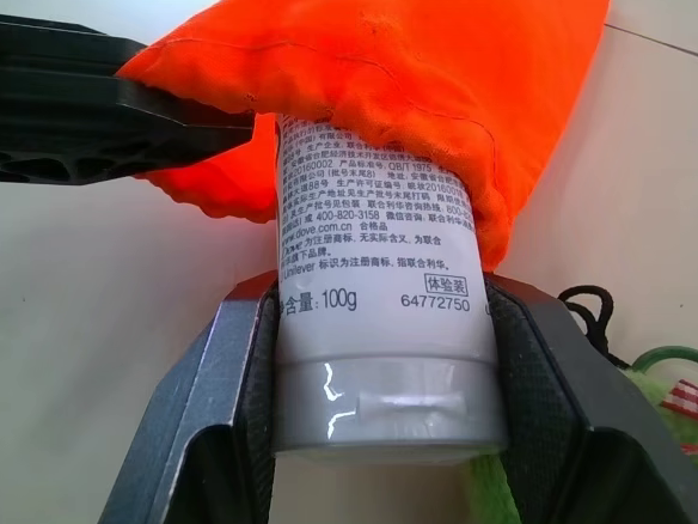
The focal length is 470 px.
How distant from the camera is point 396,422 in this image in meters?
0.07

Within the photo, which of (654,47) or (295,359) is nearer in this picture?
(295,359)

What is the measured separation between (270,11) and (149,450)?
77mm

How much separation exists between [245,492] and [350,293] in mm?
32

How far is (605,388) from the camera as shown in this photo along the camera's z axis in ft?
0.20

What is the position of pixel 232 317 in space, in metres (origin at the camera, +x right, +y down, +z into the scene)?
(-0.018, 0.009, 0.074)

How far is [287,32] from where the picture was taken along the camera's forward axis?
0.09 meters

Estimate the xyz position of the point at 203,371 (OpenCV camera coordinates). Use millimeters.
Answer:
(-20, 15, 64)

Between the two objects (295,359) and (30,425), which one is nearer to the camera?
(295,359)

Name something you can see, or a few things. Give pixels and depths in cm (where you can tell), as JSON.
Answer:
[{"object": "white tube", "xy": [371, 299], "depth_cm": 7.4}, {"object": "green fuzzy ball", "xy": [659, 389]}]

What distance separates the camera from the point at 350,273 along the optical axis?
7.6cm

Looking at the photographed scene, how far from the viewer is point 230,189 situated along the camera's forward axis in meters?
0.14

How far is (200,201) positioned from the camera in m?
0.14

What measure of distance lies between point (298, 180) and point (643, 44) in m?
0.21

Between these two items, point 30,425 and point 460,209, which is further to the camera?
point 30,425

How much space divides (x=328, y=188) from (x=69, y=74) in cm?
6.1

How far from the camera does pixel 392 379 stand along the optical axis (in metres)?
0.07

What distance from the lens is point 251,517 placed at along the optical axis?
66 mm
